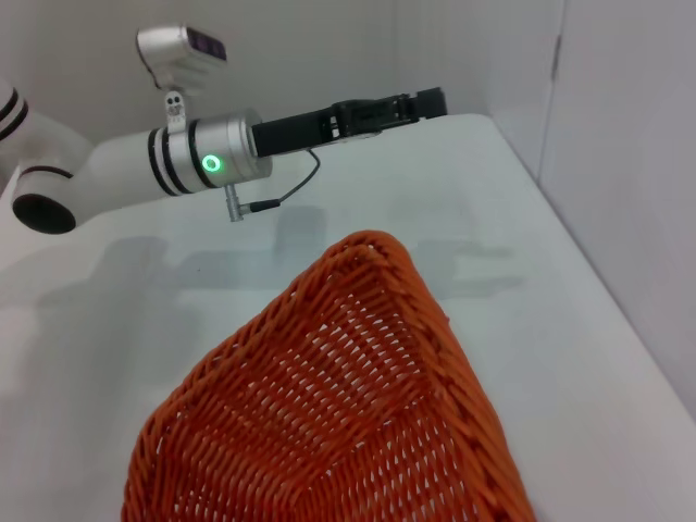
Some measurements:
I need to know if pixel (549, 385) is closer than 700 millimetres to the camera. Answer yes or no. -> Yes
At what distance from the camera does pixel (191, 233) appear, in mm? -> 692
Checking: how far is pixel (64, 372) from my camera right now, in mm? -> 554
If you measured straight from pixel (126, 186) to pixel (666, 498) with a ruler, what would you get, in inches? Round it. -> 17
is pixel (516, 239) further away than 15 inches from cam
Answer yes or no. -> Yes
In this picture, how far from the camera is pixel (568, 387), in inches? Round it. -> 20
